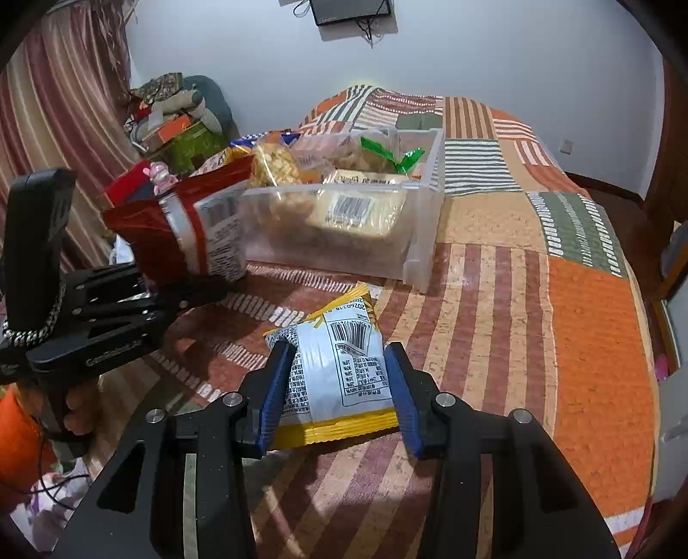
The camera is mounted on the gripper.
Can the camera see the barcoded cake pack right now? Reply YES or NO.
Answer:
YES
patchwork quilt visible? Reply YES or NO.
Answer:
YES
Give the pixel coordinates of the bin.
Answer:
(422, 241)
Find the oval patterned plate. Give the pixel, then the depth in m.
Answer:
This image doesn't seem to have an oval patterned plate in it.
